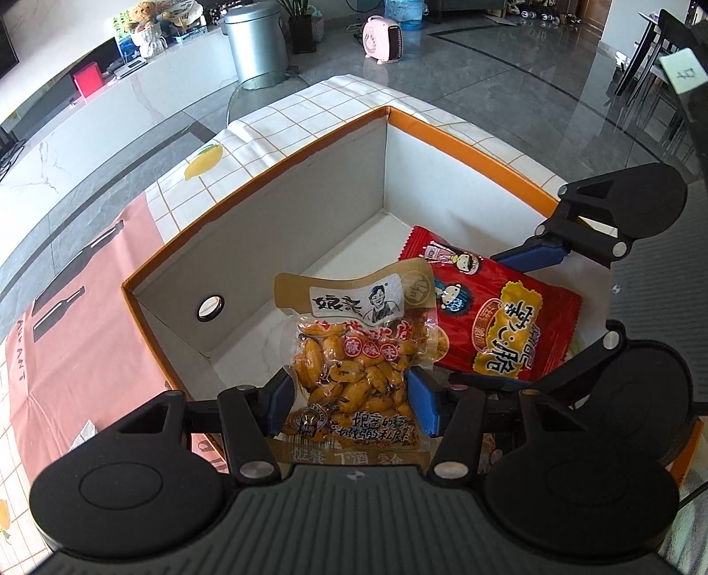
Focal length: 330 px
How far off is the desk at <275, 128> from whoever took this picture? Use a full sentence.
Looking through the camera, the desk at <275, 128> is about 386 mm away.
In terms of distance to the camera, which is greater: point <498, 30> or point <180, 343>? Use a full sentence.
In terms of distance to the camera, between point <498, 30> and point <180, 343> the larger belongs to point <498, 30>.
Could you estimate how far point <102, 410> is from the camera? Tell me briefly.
The camera is separated from point <102, 410> by 216 mm.
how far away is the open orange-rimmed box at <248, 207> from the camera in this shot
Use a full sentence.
The camera depth at the open orange-rimmed box at <248, 207> is 183 mm.
